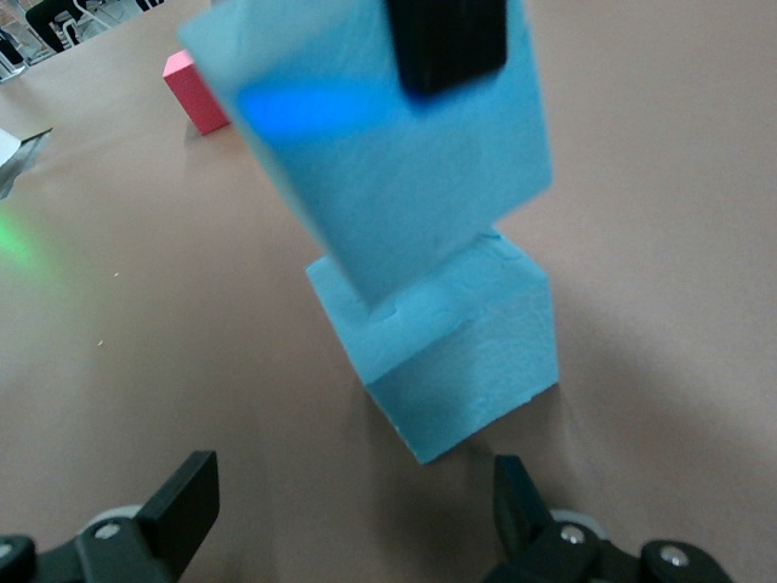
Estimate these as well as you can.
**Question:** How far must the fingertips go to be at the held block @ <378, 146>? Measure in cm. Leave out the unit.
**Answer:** 11.3

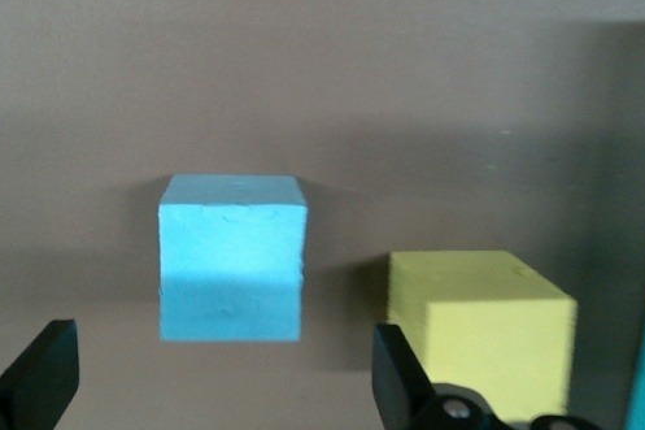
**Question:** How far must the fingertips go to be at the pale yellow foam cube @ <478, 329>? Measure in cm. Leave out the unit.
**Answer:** 11.8

